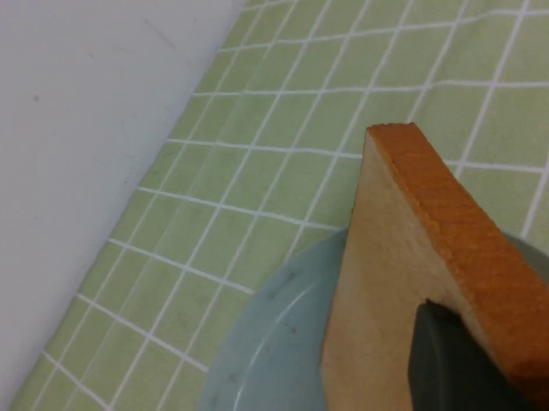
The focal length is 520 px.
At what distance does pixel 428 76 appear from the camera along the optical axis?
0.31 meters

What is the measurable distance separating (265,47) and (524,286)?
0.40 metres

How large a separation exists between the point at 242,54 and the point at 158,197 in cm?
15.4

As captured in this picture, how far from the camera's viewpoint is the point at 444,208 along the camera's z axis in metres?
0.11

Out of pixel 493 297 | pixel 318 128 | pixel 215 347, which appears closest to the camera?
pixel 493 297

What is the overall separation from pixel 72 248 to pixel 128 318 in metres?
0.10

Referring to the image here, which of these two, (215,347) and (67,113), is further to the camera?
(67,113)

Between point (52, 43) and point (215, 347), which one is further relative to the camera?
point (52, 43)

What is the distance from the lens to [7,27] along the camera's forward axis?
1.199ft

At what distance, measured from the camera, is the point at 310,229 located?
0.30m

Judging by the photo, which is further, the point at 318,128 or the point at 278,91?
the point at 278,91

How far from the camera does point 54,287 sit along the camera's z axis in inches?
15.95

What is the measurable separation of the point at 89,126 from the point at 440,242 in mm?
368

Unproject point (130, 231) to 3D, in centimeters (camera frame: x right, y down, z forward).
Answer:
(-11.7, 2.1, 41.9)

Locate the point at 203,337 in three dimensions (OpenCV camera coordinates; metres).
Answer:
(-0.041, 0.078, 0.301)

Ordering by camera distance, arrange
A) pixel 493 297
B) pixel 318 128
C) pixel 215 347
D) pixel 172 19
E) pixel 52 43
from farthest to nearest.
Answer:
pixel 172 19, pixel 52 43, pixel 318 128, pixel 215 347, pixel 493 297

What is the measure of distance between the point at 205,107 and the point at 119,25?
9.5 cm

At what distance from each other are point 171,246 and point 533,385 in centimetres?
31.3

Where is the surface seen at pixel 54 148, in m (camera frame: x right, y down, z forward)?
(-0.169, -0.044, 0.398)

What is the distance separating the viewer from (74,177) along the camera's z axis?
411mm

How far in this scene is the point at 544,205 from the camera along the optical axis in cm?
22.6

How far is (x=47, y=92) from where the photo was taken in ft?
1.28

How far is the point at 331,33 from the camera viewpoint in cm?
40.0
